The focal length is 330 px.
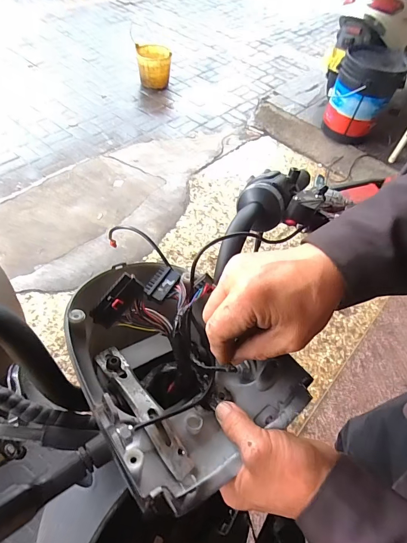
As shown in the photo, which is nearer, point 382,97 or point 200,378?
point 200,378

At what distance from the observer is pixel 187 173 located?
1.992 meters

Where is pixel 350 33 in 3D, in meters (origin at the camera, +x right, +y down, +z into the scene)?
(0.977, -1.576, 2.176)

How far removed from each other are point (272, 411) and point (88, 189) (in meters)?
1.908

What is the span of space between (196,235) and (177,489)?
4.898 ft

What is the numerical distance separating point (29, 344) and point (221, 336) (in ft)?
0.465

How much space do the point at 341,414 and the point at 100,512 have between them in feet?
3.802

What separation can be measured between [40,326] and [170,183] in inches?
42.28

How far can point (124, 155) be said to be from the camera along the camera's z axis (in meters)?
2.231

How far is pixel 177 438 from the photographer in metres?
0.272

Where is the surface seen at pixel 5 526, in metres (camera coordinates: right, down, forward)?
(-0.116, 0.149, 0.192)

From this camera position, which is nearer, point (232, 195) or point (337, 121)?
point (232, 195)

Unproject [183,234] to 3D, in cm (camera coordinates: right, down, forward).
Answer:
(-10.1, -19.2, 168.9)

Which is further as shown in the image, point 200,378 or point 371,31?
point 371,31

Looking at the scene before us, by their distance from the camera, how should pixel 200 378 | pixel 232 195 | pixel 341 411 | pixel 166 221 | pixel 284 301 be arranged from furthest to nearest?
pixel 232 195
pixel 166 221
pixel 341 411
pixel 200 378
pixel 284 301

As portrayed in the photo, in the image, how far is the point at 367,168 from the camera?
7.028 feet

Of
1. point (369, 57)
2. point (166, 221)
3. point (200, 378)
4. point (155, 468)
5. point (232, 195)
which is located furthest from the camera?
point (369, 57)

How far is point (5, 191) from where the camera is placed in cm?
199.4

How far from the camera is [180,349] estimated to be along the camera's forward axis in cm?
29.9

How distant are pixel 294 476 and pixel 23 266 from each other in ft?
5.156

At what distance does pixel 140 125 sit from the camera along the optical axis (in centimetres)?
260.4

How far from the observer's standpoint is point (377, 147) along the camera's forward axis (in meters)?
2.199

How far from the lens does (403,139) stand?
208.6cm
